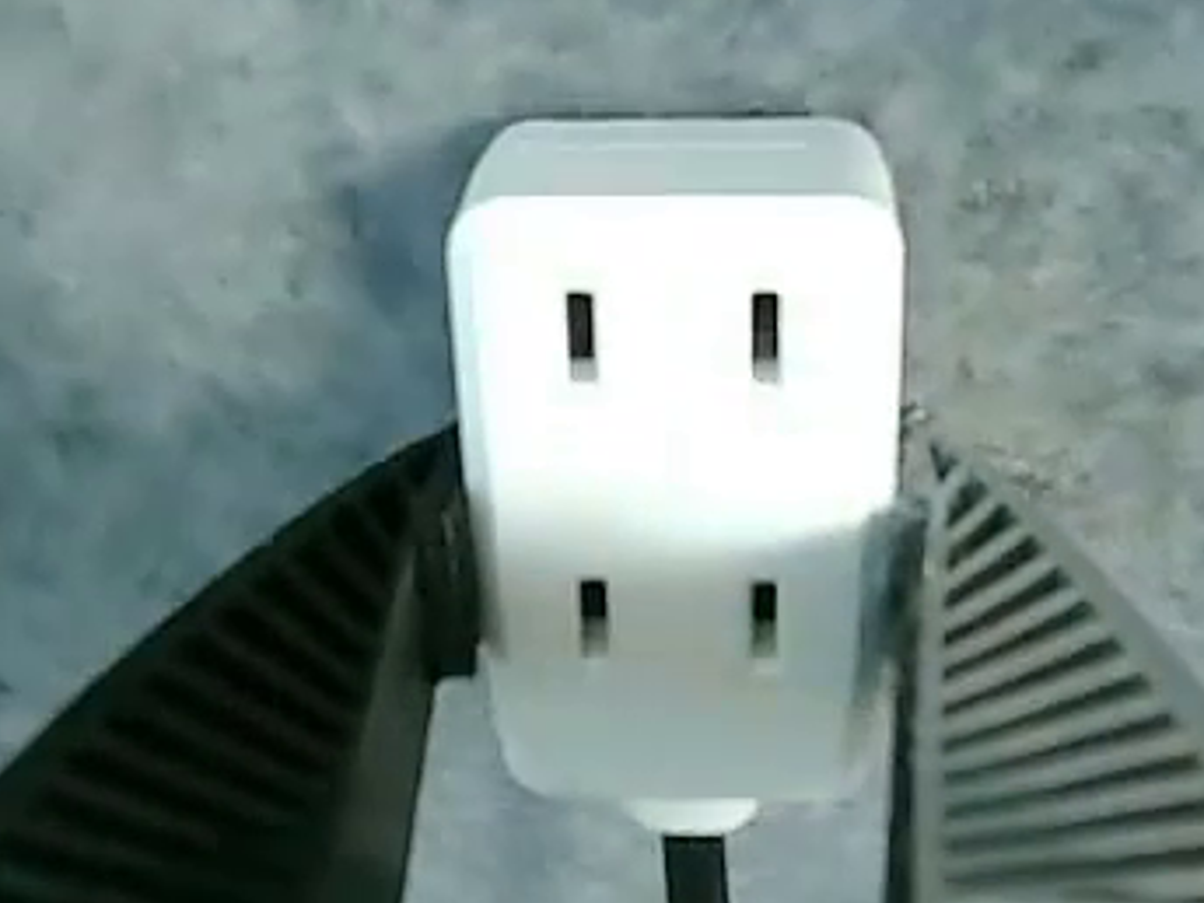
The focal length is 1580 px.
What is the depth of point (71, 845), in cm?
8.9
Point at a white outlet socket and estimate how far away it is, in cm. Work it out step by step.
Pixel: (680, 425)
Edges: (466, 483), (897, 476)
Size in pixels = √((897 - 466)² + (483 - 476)²) = 431 px
Actual size ≈ 3.3 cm
Distance from the camera = focal length × actual size / size in pixels = 1580 × 3.3 / 431 = 12.1 cm
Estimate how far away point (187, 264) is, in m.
0.141
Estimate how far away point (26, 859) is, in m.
0.088
